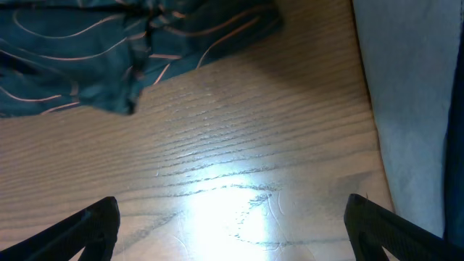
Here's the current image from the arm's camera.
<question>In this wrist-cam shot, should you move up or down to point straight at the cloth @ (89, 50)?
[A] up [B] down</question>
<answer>A</answer>
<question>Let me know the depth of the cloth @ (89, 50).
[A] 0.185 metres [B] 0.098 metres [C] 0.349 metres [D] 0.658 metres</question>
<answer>A</answer>
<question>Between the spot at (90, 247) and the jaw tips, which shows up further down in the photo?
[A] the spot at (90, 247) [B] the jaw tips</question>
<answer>A</answer>
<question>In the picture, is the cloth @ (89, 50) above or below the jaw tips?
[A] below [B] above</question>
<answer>B</answer>
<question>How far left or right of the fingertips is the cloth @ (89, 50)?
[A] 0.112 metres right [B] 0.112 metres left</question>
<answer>B</answer>
